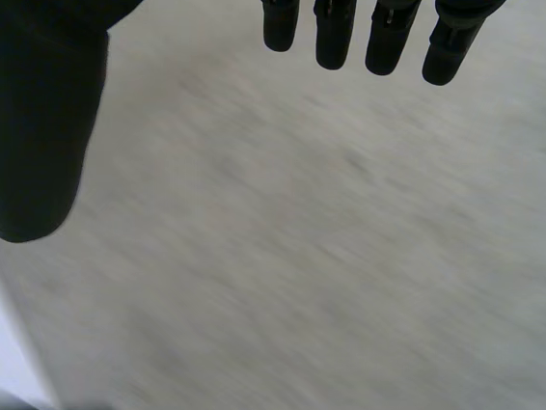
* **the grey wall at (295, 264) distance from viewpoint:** 57 cm
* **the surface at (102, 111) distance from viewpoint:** 62 cm
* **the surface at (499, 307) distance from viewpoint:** 56 cm
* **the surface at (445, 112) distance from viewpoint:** 62 cm
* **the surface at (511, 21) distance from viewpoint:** 66 cm
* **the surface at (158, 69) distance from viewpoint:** 64 cm
